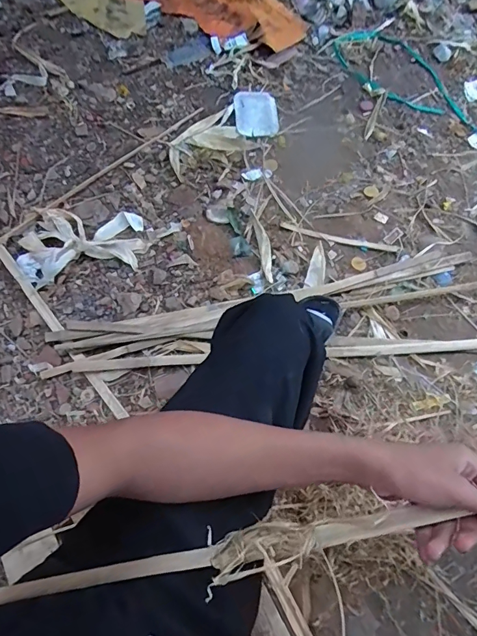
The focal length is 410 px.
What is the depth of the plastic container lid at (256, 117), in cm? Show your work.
Edges: (256, 91), (256, 137)
True size ≈ 13.5 cm
Apparent size = 137 − 91 = 46 px
Depth = focal length × true size / apparent size = 410 × 13.5 / 46 = 120.3 cm
